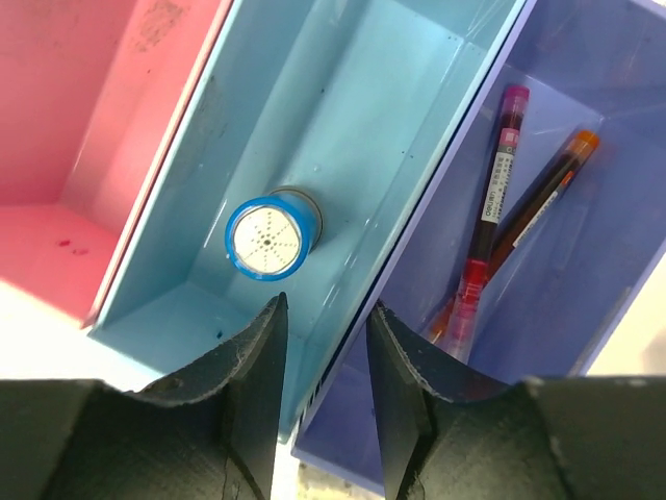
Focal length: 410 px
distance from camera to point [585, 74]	15.9 cm
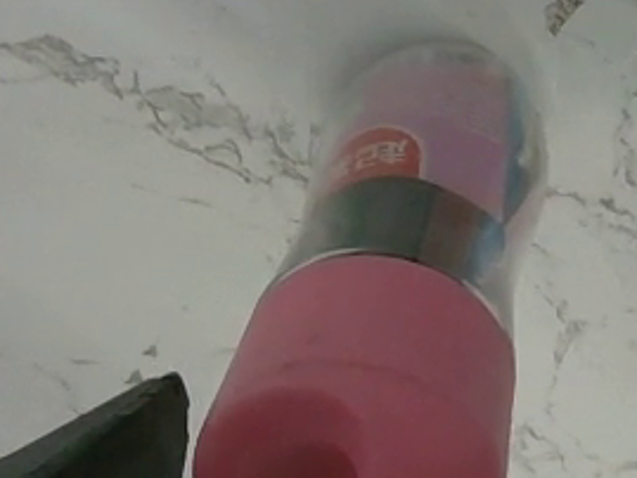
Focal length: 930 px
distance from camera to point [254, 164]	24.2 cm
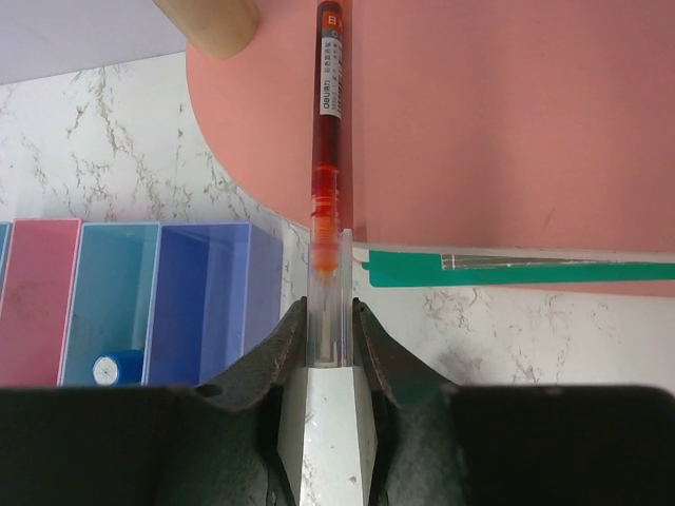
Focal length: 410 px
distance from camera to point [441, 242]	13.2 cm
